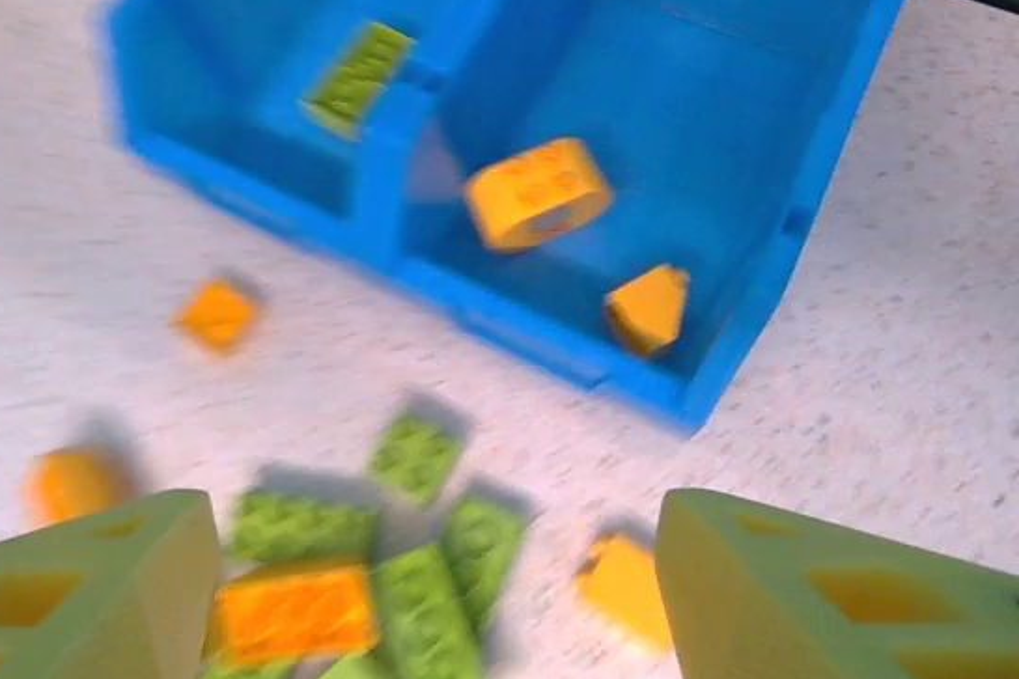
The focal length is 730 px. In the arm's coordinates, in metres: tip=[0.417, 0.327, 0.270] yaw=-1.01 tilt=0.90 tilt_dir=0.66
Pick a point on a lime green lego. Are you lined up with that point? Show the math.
Lime green lego: pixel (353, 86)
Going straight down, the gripper lands at: (509, 570)
Error right in the picture ≈ -0.069 m
Error up in the picture ≈ 0.243 m
Picture right, in the arm's axes = (cos(yaw), sin(yaw)) = (cos(-1.01), sin(-1.01)) = (0.532, -0.847)
Picture up, in the arm's axes = (-sin(yaw), cos(yaw)) = (0.847, 0.532)
Move = error right * picture right + error up * picture up = -0.069 * (0.532, -0.847) + 0.243 * (0.847, 0.532) = (0.169, 0.188) m
Target = tip + move = (0.417, 0.327) + (0.169, 0.188) = (0.586, 0.515) m
Distance to move = sqrt(0.169^2 + 0.188^2) = 0.253 m
Lined up (within 0.02 m)? 0.253 >= 0.02, so no
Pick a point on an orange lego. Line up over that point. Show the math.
Orange lego: pixel (299, 610)
Going straight down, the gripper lands at: (509, 570)
Error right in the picture ≈ -0.084 m
Error up in the picture ≈ -0.015 m
Picture right, in the arm's axes = (cos(yaw), sin(yaw)) = (cos(-1.01), sin(-1.01)) = (0.532, -0.847)
Picture up, in the arm's axes = (-sin(yaw), cos(yaw)) = (0.847, 0.532)
Move = error right * picture right + error up * picture up = -0.084 * (0.532, -0.847) + (-0.015) * (0.847, 0.532) = (-0.057, 0.063) m
Target = tip + move = (0.417, 0.327) + (-0.057, 0.063) = (0.360, 0.390) m
Distance to move = sqrt((-0.057)^2 + 0.063^2) = 0.085 m
Lined up to begin with (within 0.02 m)? 0.085 >= 0.02, so no
